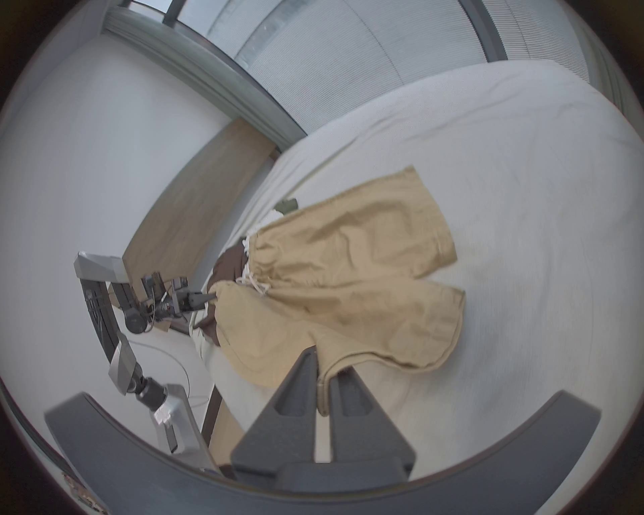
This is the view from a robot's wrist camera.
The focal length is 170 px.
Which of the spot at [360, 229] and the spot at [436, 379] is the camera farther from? The spot at [360, 229] is deeper.
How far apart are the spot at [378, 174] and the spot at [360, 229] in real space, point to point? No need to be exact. The distance is about 0.16 m.
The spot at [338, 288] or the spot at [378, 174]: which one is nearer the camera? The spot at [338, 288], by the look of it.
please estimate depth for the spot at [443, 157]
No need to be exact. Around 0.27 m.
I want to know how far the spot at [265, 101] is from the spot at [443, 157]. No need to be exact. About 1.24 m, straight-line.
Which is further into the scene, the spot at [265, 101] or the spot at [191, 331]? That's the spot at [265, 101].
